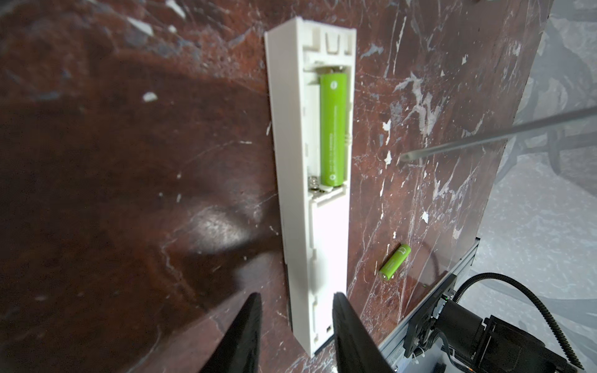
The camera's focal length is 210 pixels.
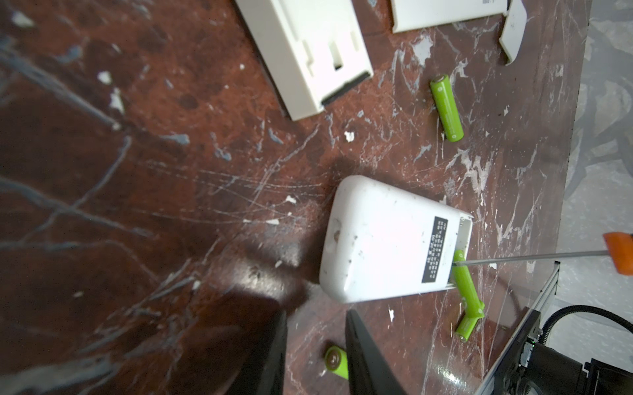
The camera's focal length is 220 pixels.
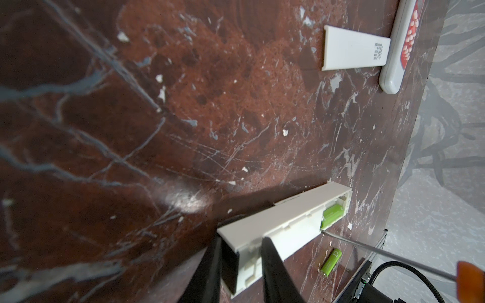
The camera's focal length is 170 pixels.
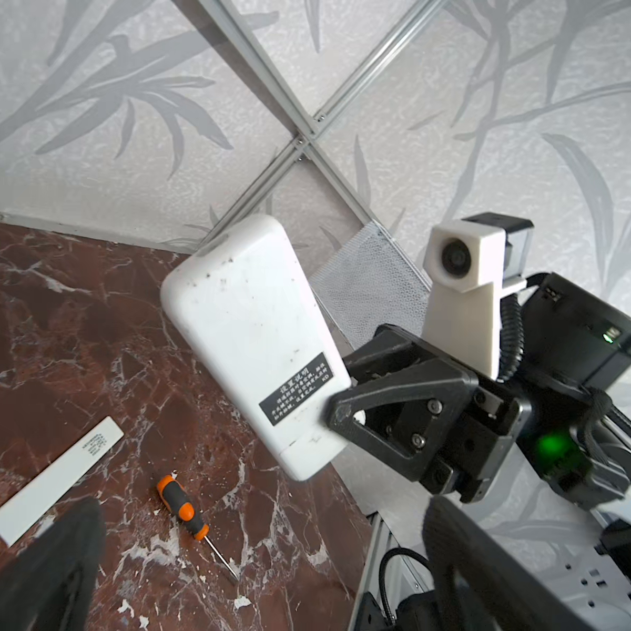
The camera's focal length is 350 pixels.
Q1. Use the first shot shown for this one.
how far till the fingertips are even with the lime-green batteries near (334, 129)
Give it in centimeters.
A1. 2.8 cm

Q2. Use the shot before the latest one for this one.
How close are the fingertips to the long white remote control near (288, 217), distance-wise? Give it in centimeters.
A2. 3.8 cm

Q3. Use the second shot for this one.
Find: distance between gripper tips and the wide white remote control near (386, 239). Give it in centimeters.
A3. 4.8 cm

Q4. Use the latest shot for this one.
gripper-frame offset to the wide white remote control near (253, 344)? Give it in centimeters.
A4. Left: 0.3 cm / up: 1.2 cm / forward: 6.4 cm

